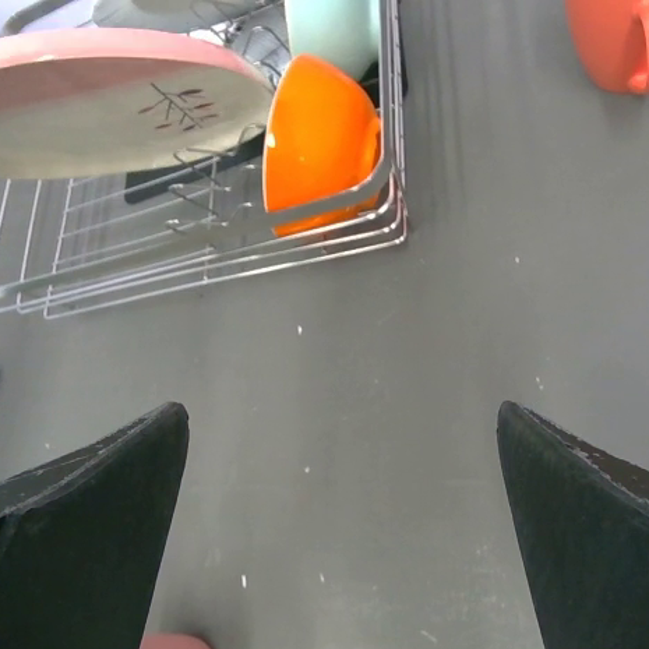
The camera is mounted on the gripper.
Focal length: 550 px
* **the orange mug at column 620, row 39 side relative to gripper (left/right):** Right.
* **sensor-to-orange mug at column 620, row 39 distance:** 31.8 cm.
